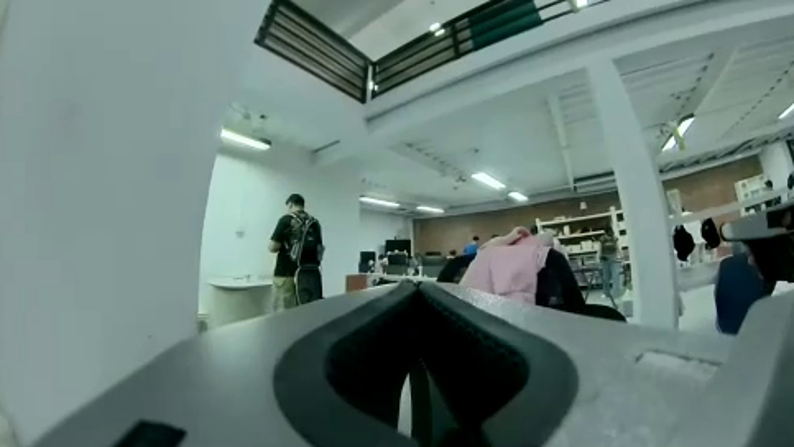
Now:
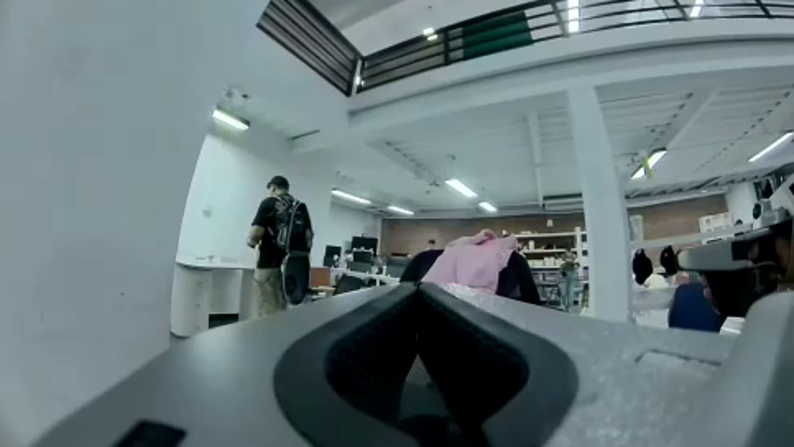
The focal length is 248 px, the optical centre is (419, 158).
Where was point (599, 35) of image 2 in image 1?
[608, 5]
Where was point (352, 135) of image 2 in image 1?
[372, 141]
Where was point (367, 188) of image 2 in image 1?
[394, 191]
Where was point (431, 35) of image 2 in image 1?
[438, 30]
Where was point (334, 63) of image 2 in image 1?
[345, 72]
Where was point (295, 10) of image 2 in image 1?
[299, 26]
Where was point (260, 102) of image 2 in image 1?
[278, 121]
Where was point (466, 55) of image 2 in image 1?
[476, 45]
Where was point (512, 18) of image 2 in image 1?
[517, 1]
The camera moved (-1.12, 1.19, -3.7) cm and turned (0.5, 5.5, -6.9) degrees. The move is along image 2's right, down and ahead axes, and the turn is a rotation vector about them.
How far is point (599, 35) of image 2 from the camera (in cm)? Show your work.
In image 1: (608, 5)
Lens distortion: too large to triangulate
Depth ≈ 171.0 cm
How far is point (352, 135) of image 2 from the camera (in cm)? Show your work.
In image 1: (372, 141)
Lens distortion: small
Corrected for the turn = (372, 141) rotated by (-0.5, -5.5, 6.9) degrees = (349, 136)
Shift in x = 349 − 352 = -3 px, too small to triangulate
Depth ≈ 291.8 cm
